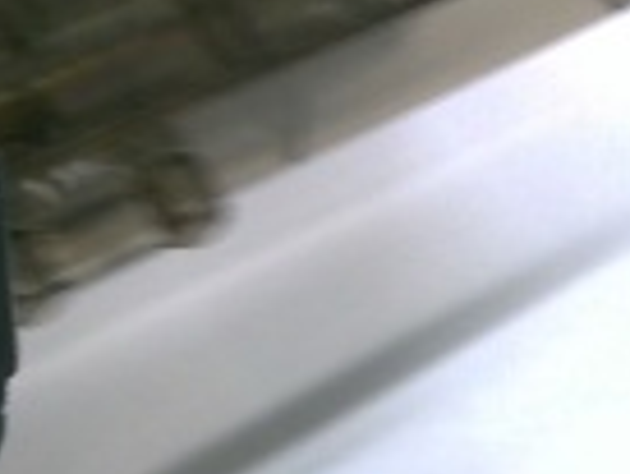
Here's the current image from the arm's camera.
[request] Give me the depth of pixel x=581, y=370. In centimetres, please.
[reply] From where the picture was taken, pixel x=581, y=370 is about 22.4 centimeters away.
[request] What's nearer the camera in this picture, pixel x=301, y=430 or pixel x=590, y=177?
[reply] From the camera's viewpoint, the closer of pixel x=301, y=430 and pixel x=590, y=177 is pixel x=301, y=430.
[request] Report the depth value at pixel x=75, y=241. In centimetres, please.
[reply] The camera depth at pixel x=75, y=241 is 13.1 centimeters.
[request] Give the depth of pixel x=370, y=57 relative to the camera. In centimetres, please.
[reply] The estimated depth of pixel x=370, y=57 from the camera is 14.9 centimeters.
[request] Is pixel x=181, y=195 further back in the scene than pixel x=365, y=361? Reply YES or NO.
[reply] NO
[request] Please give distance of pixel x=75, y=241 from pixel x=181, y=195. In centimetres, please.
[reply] Measured in 3D, the distance from pixel x=75, y=241 to pixel x=181, y=195 is 1.5 centimeters.
